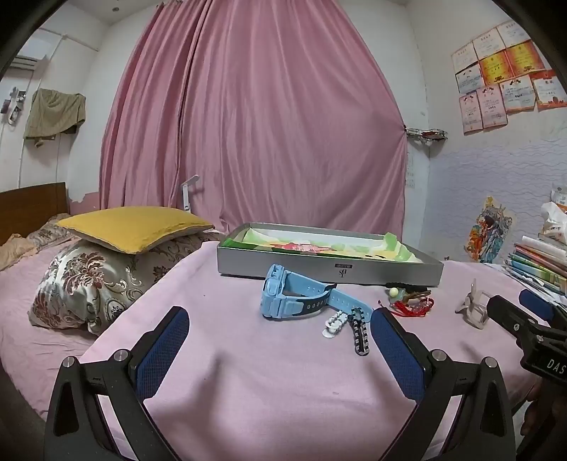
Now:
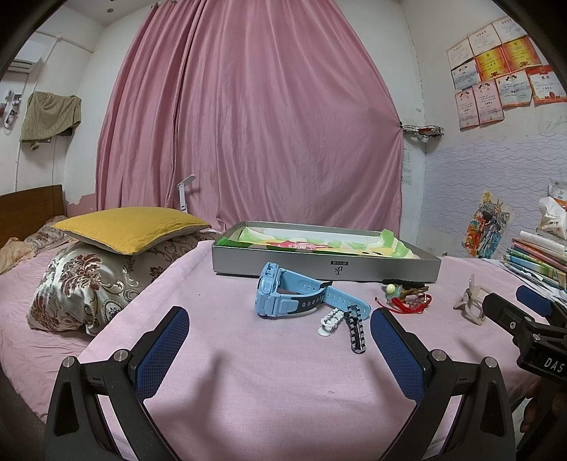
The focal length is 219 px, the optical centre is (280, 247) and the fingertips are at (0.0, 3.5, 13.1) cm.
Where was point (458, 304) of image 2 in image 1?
[460, 308]
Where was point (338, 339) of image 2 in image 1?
[342, 341]
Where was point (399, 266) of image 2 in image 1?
[402, 270]
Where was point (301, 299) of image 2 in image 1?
[306, 301]
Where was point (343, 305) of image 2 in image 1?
[347, 307]
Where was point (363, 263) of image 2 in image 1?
[366, 266]
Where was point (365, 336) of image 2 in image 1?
[368, 338]
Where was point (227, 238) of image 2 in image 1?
[232, 239]
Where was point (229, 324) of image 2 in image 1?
[234, 325]
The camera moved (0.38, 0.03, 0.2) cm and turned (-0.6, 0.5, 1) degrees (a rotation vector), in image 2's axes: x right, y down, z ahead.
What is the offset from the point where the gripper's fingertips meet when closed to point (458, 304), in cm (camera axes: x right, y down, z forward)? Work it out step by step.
In image 1: (460, 308)
Lens distortion: too large to triangulate
Depth ≈ 21.0 cm
Right of the camera ≈ 23.6 cm
Down from the camera ≈ 7.5 cm
Offset = (right, down, depth) - fingertips = (23.6, 7.5, 21.0) - (0.0, 3.5, 13.1) = (23.6, 4.0, 7.9) cm
Between the fingers? no
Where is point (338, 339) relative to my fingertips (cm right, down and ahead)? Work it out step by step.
In image 1: (342, 341)
Lens distortion: small
Corrected for the turn = (342, 341) rotated by (0.6, -0.5, -1) degrees = (341, 337)
Disparity in x = 341 - 338 = 3 px, too small to triangulate
Depth ≈ 16.8 cm
Right of the camera ≈ 4.9 cm
Down from the camera ≈ 7.7 cm
Offset = (right, down, depth) - fingertips = (4.9, 7.7, 16.8) - (0.0, 3.5, 13.1) = (4.9, 4.2, 3.7) cm
Between the fingers? no
